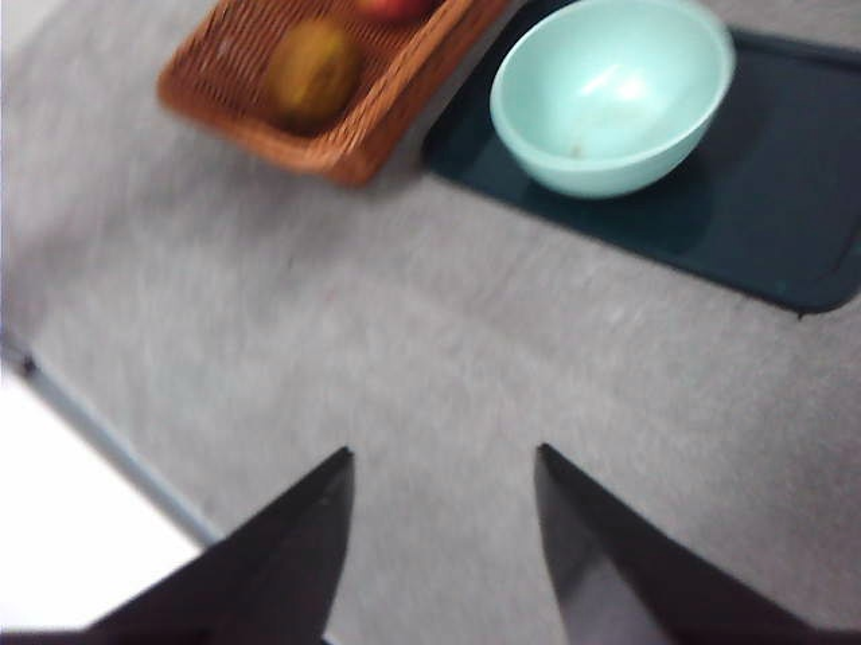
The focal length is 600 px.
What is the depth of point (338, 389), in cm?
35.7
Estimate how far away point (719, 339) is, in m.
0.305
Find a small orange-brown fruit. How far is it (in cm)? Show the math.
Location: (311, 70)
Edges: (276, 119), (347, 31)
Apparent span = √((347 − 276)² + (119 − 31)²) = 113 px
Actual span ≈ 8.0 cm
Depth = focal length × actual span ÷ apparent span = 600 × 8.0 ÷ 113 = 42.5 cm
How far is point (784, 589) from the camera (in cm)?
25.2
